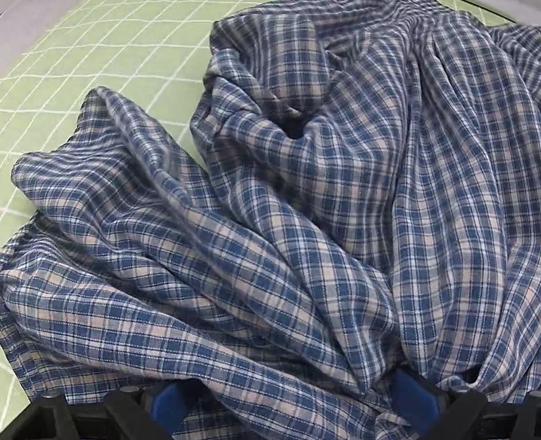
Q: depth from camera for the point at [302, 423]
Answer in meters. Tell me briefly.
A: The depth is 0.119 m.
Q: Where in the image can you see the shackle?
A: I can't tell, because I don't see any shackle.
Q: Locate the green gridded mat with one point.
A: [113, 56]
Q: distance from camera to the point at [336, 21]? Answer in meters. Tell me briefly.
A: The depth is 0.258 m.
